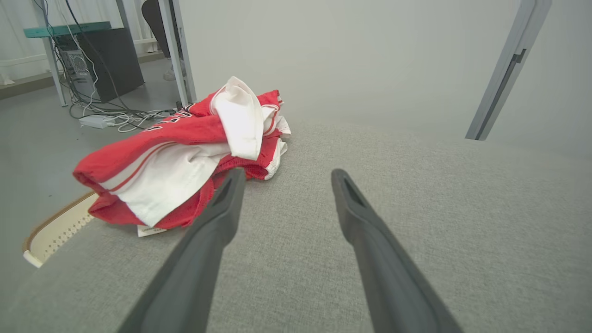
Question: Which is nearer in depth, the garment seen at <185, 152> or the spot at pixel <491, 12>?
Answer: the garment seen at <185, 152>

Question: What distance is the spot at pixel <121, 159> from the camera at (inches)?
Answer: roughly 7.9 in

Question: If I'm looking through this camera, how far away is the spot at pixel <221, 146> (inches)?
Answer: roughly 10.4 in

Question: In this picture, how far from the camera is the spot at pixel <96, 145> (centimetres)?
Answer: roughly 111.8 cm

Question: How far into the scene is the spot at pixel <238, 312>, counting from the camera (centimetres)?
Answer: roughly 16.8 cm

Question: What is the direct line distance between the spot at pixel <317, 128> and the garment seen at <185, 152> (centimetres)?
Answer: roughly 26.3 cm

